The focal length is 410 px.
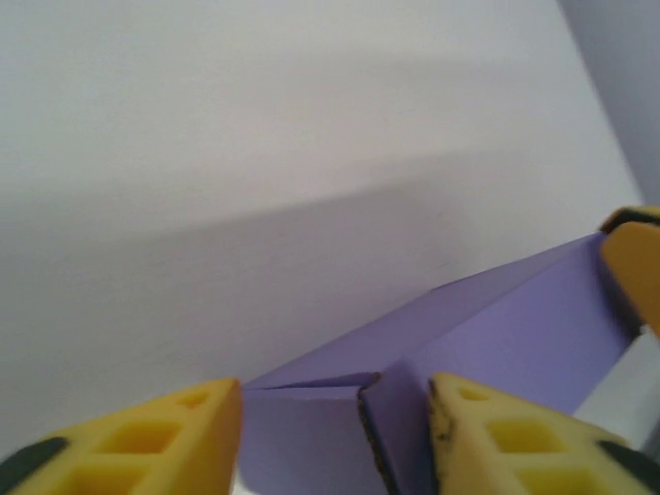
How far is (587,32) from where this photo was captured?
0.548m

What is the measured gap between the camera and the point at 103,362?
5.83 inches

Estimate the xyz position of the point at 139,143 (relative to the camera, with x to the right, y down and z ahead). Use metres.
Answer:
(-0.081, -0.045, 0.175)

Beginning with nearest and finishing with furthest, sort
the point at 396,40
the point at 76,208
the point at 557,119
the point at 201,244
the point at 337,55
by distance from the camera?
the point at 76,208 < the point at 201,244 < the point at 337,55 < the point at 396,40 < the point at 557,119

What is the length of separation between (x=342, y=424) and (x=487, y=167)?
28.0 cm

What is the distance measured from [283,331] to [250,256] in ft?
0.127

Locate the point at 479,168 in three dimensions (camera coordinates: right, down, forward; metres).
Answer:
(0.119, -0.061, 0.313)

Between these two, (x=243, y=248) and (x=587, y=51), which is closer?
(x=243, y=248)

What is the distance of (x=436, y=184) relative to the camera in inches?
11.00

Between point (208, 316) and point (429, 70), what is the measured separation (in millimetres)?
252

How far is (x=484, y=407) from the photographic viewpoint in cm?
7.4

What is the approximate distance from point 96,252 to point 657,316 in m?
0.210

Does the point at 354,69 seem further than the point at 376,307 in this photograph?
Yes

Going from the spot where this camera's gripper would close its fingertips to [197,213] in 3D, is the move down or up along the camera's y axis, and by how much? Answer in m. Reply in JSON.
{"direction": "up", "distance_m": 0.050}

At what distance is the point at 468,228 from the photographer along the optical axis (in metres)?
0.286

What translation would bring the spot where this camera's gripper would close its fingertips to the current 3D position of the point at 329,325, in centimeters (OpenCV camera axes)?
(0.0, 0.5, 11.1)

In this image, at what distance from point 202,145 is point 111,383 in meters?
0.109

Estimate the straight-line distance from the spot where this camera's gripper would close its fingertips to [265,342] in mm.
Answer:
96

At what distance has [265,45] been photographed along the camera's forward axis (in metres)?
0.228

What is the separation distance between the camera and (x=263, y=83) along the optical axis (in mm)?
221

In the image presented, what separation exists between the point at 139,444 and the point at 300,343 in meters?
0.122

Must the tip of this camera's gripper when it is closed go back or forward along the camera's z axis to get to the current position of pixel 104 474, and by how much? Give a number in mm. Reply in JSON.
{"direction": "back", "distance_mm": 33}

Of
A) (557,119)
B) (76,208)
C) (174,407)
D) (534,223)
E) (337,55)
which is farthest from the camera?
(557,119)

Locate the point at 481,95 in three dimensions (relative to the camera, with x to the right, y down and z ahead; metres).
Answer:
(0.132, -0.130, 0.343)

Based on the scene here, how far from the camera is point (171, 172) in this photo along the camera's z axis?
0.180 metres

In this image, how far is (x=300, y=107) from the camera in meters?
0.231
